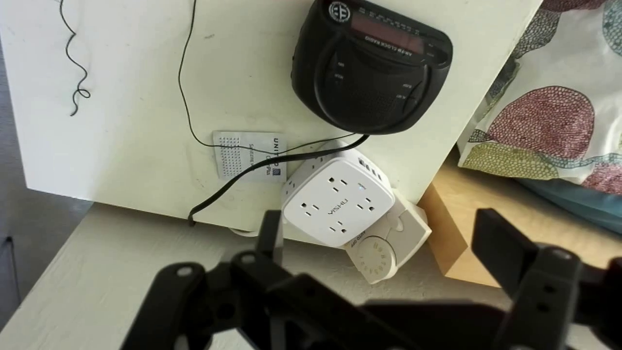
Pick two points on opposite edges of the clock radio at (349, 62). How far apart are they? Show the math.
Physical size ≈ 13.4 cm
Edge pixels: (297, 41), (435, 98)
Size in pixels = √((435 - 297)² + (98 - 41)²) = 149 px
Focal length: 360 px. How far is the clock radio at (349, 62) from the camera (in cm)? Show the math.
Distance = focal length · physical size / size in pixels = 360 · 13.4 / 149 = 32.4 cm
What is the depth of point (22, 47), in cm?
32.5
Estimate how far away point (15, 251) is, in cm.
138.5
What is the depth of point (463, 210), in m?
0.442
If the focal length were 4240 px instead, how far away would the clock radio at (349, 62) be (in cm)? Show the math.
Distance = focal length · physical size / size in pixels = 4240 · 13.4 / 149 = 381.3 cm
